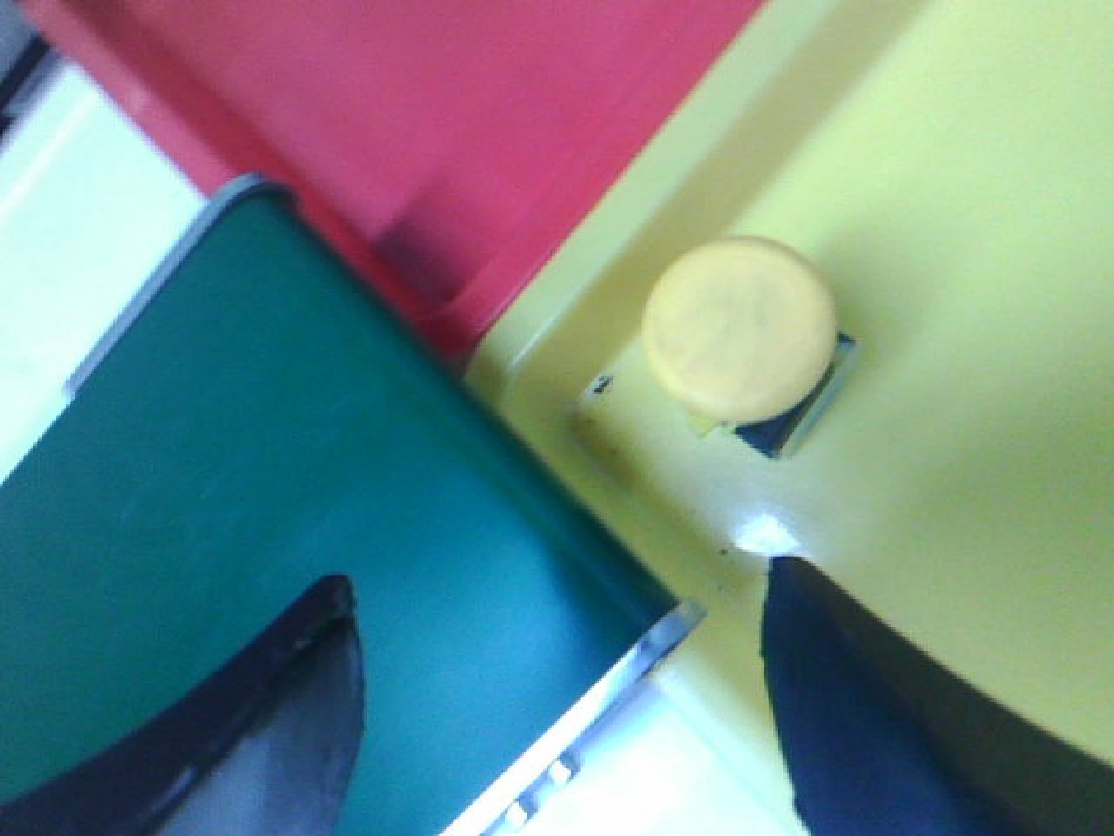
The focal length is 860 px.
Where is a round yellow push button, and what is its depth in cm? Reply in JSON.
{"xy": [740, 312], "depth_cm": 16.9}
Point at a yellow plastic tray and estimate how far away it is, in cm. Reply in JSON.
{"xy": [923, 143], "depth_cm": 23.4}
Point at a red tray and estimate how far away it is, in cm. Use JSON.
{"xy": [446, 134], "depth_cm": 28.5}
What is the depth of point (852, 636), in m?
0.090
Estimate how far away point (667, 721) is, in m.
0.239
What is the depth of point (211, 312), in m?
0.220
